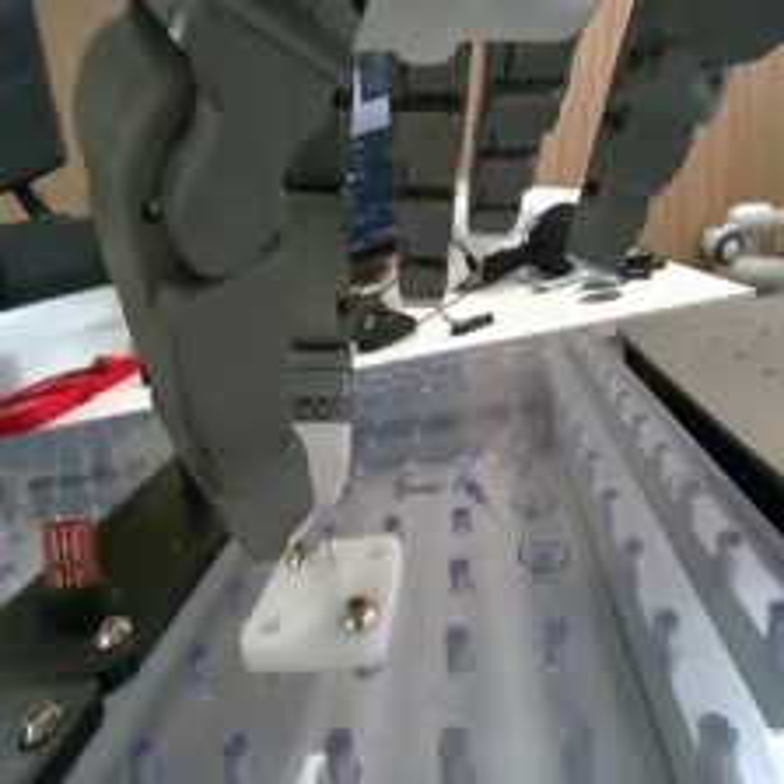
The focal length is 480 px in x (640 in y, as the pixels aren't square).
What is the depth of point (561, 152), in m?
2.214
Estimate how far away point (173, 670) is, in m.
0.131
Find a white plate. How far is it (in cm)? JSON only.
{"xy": [306, 645], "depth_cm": 12.1}
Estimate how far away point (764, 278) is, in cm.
206.1
